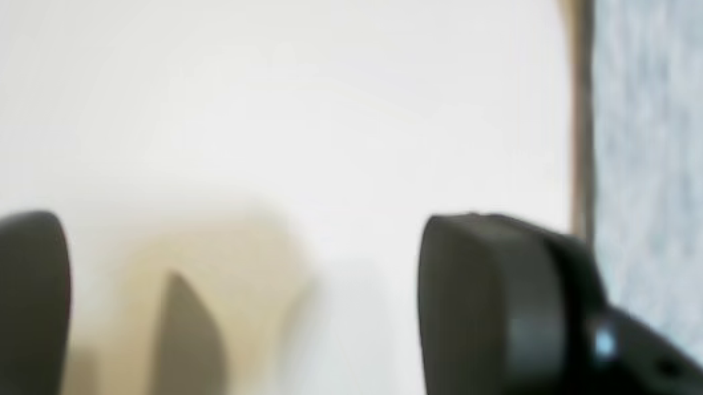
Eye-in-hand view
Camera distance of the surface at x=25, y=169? about 16.6 cm
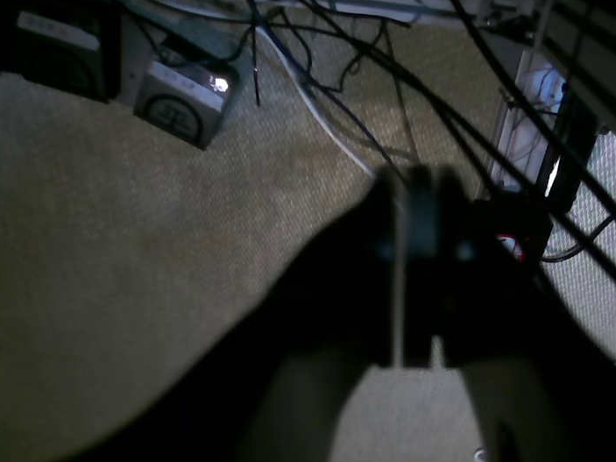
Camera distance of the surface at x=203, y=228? about 51.0 cm
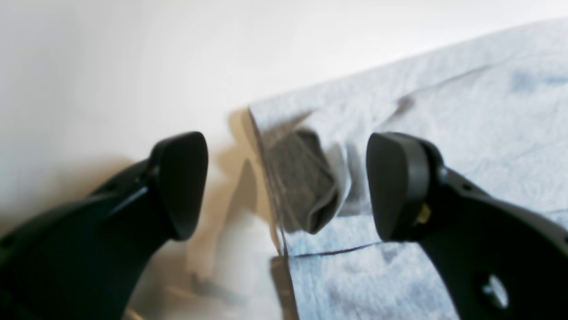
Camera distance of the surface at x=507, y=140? about 18.0 cm
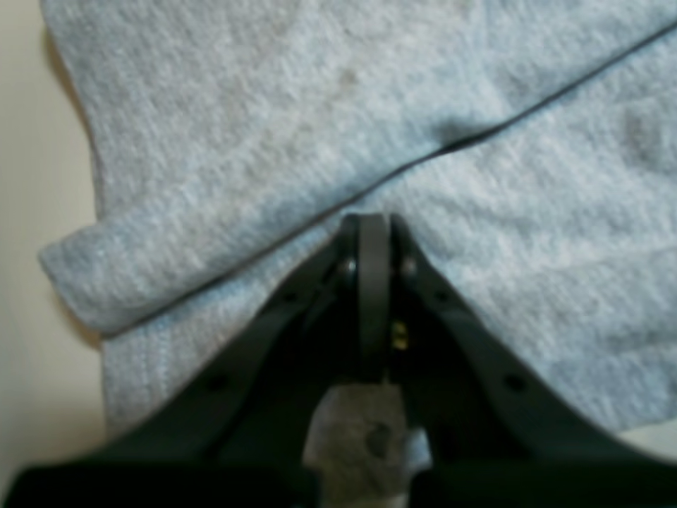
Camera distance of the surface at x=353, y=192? about 12.2 cm
